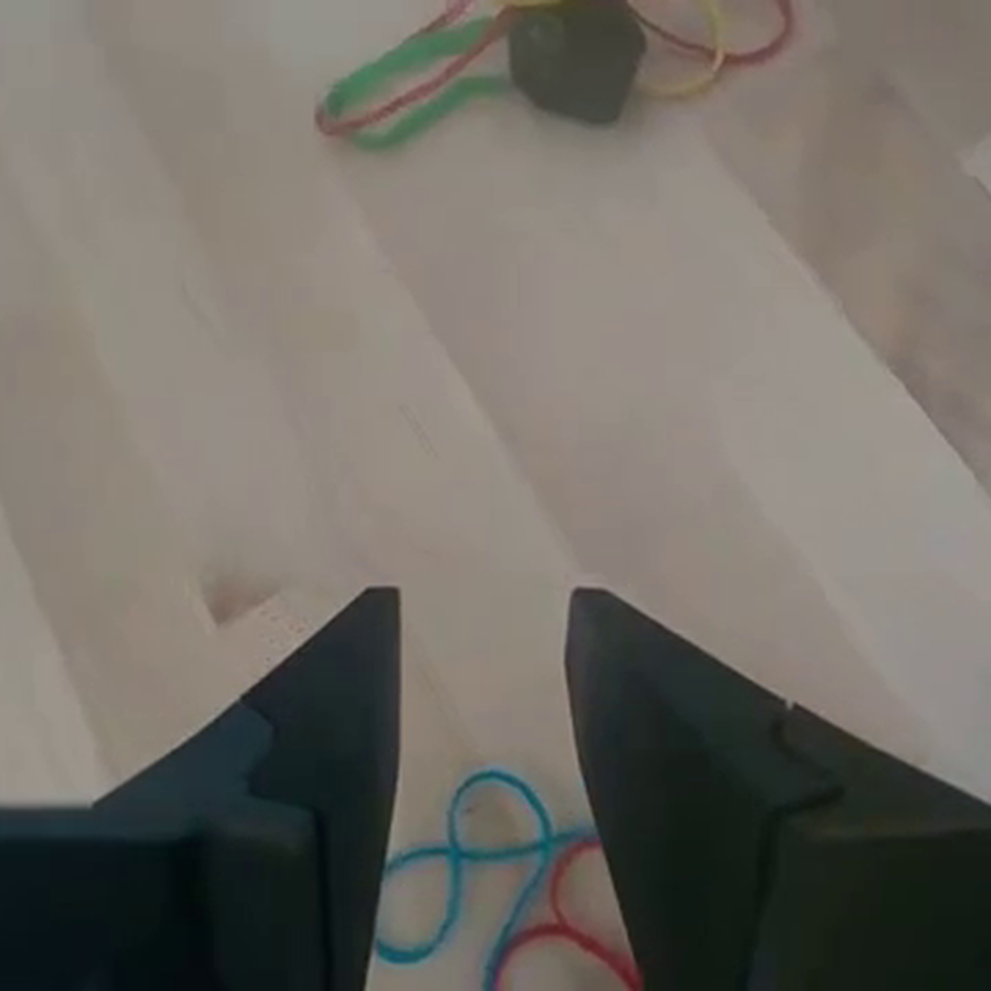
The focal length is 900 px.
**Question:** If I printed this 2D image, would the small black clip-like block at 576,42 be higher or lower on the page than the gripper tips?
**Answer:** In the 2D image, the small black clip-like block at 576,42 appears higher than the gripper tips.

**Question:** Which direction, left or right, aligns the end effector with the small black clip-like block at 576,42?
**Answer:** Right, as far as I can tell.

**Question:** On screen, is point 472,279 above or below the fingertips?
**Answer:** In the picture, point 472,279 is above the fingertips.

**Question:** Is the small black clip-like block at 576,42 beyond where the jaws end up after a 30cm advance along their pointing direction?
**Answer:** No.

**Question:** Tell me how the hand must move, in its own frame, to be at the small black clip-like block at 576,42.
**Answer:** It's 3.8cm to the right, 8.5cm up and 17.5cm forward.

